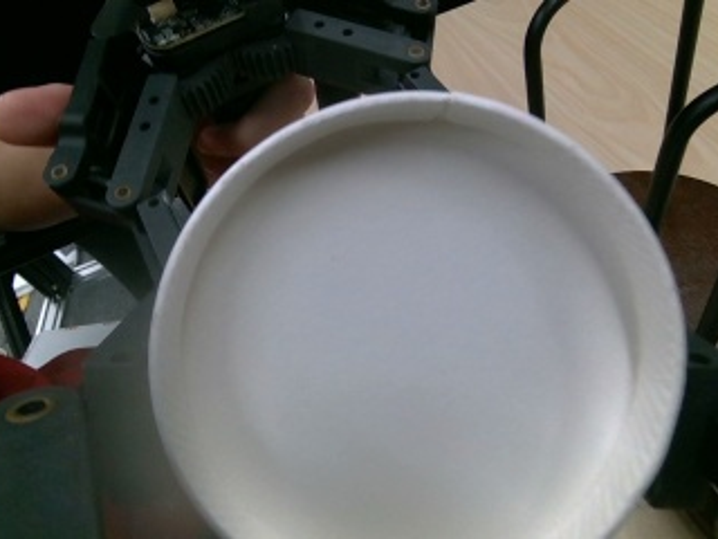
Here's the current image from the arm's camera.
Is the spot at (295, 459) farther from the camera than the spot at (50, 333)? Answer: no
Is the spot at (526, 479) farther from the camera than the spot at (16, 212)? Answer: no
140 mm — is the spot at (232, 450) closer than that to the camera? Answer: yes
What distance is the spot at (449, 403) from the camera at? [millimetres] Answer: around 74 mm
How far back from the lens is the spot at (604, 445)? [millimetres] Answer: around 73 mm
